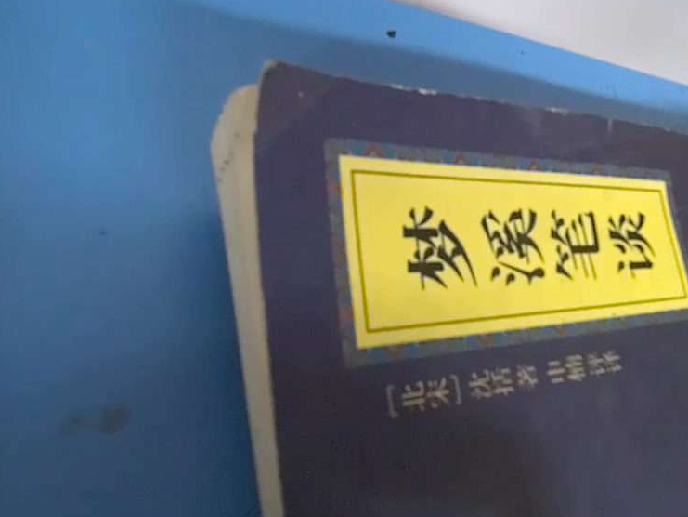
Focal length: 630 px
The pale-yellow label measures 3 cm across.
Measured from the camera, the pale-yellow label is 12 cm away.
